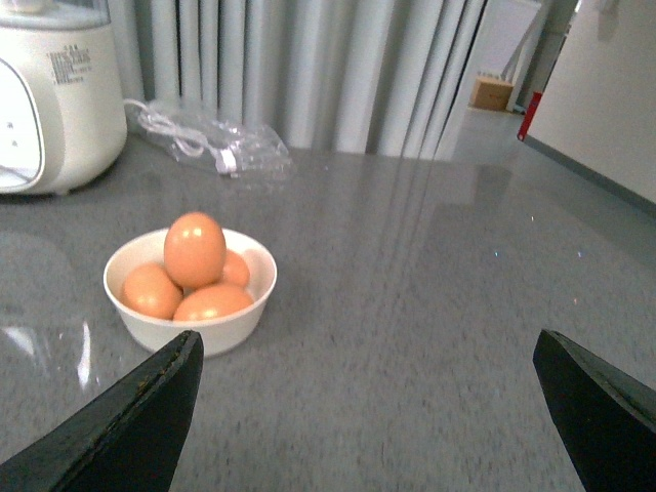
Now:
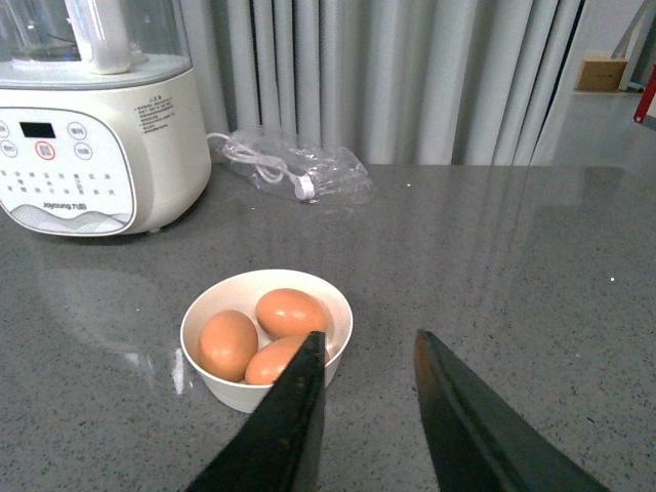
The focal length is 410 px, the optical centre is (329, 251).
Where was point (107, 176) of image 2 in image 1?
[10, 125]
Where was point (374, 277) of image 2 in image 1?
[294, 244]
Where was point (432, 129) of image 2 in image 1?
[348, 119]
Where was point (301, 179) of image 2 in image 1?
[223, 153]
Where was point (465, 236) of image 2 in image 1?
[377, 214]
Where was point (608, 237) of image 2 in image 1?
[494, 221]
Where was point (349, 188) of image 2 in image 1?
[270, 165]
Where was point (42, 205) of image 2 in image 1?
out of view
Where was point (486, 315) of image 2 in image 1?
[394, 278]
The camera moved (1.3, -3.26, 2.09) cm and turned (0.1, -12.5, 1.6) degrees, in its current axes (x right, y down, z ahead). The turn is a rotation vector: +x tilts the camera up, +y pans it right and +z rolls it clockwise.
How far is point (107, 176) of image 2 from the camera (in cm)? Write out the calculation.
In image 1: (10, 125)
Lens distortion: small
Without the rotation = (10, 125) rotated by (-0.1, 12.5, -1.6) degrees = (132, 148)
Disparity in y = 148 − 176 = -28 px
Pixels from centre = 148 − 251 = -103 px
Depth = (focal length × move down − pixels from centre × move ahead) / disparity = (410 × (-3.26) − (-103) × 2.09) / (-28) = (-1336.6 − (-215.27)) / (-28) = -1121.33 / (-28) = 40.0 cm
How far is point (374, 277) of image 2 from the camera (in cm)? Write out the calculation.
In image 1: (294, 244)
Lens distortion: small
Without the rotation = (294, 244) rotated by (-0.1, 12.5, -1.6) degrees = (384, 244)
Disparity in y = 244 − 277 = -33 px
Pixels from centre = 244 − 251 = -7 px
Depth = (focal length × move down − pixels from centre × move ahead) / disparity = (410 × (-3.26) − (-7) × 2.09) / (-33) = (-1336.6 − (-14.63)) / (-33) = -1321.97 / (-33) = 40.1 cm
